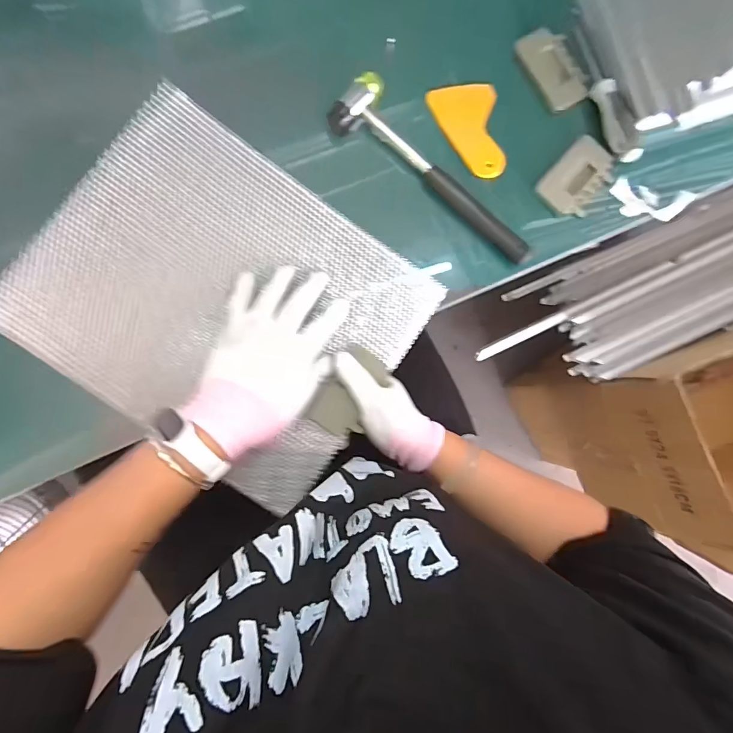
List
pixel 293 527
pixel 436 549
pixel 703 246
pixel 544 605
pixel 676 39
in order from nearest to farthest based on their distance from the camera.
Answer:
pixel 544 605
pixel 436 549
pixel 293 527
pixel 676 39
pixel 703 246

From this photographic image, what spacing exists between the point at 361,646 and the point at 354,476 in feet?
0.432

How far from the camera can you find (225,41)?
1.044m

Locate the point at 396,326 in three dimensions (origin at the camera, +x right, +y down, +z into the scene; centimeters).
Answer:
(2.9, -3.9, 41.4)

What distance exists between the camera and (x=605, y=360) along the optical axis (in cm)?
60.5

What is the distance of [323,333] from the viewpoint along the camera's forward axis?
391mm

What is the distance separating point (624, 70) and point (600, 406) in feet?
1.495

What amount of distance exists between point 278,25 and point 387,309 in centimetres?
104.5

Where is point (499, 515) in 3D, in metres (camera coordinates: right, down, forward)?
(0.123, 0.138, 0.387)

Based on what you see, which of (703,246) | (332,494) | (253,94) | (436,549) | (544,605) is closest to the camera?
(544,605)

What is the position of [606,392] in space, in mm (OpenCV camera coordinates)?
(368, 40, 642)

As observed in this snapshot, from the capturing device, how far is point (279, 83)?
116.6 centimetres

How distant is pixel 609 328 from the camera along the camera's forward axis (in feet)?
2.027

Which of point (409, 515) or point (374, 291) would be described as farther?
point (374, 291)

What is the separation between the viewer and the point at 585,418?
729 mm

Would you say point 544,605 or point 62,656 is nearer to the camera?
point 544,605

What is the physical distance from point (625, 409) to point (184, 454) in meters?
0.603

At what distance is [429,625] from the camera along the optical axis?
0.234 metres

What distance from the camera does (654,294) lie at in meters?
0.623

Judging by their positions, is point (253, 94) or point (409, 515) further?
point (253, 94)

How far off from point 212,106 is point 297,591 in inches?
50.52

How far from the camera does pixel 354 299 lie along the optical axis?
41.2 cm

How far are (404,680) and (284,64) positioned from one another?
135.4 cm
